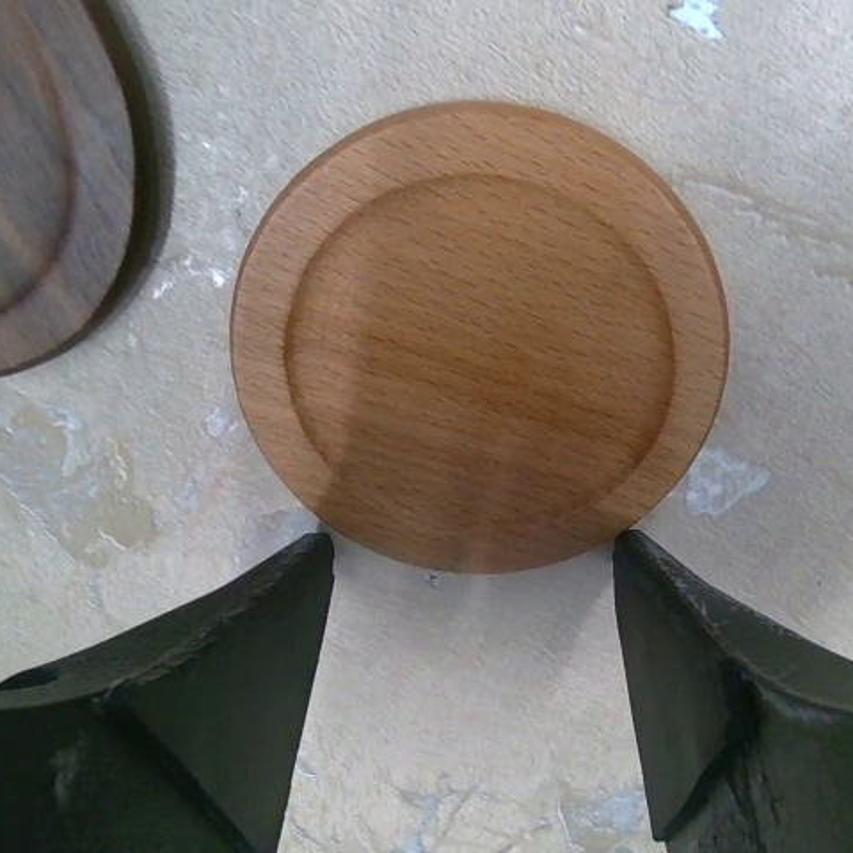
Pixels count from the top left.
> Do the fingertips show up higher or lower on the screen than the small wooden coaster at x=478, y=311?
Lower.
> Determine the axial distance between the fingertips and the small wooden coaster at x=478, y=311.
Approx. 15 mm.
